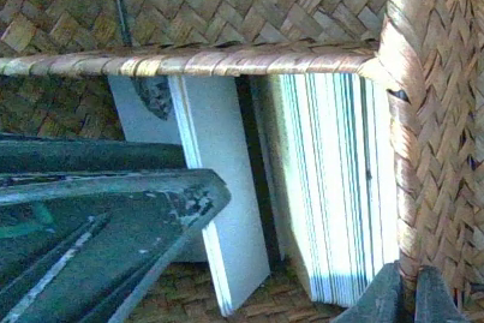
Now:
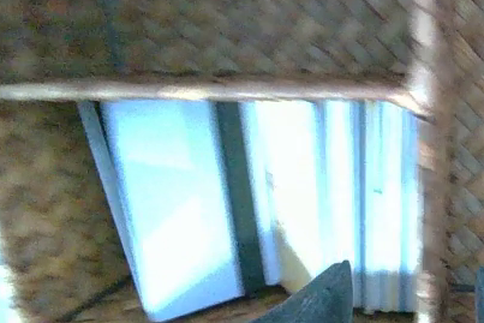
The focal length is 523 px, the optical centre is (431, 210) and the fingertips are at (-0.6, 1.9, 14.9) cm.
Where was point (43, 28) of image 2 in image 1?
[41, 0]
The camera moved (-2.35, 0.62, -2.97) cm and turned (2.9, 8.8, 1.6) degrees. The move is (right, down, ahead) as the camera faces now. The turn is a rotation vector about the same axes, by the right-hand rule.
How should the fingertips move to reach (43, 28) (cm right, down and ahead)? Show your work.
In image 1: (41, 0)
Lens distortion: small
Corrected for the turn = (41, 0) rotated by (-2.9, -8.8, -1.6) degrees = (-98, 16)
Disparity in x = -98 − 43 = -141 px
Pixels from centre = -98 − 431 = -529 px
Depth = (focal length × move right − pixels from centre × move ahead) ÷ disparity = (523 × (-2.35) − (-529) × (-2.97)) ÷ (-141) = (-1229.05 − 1571.13) ÷ (-141) = -2800.18 ÷ (-141) = 19.9 cm
Right of the camera ≈ -15.0 cm
Down from the camera ≈ -7.0 cm
Offset = (right, down, depth) − fingertips = (-15.0, -7.0, 19.9) − (-0.6, 1.9, 14.9) = (-14.4, -8.9, 5.0) cm
Between the fingers? no
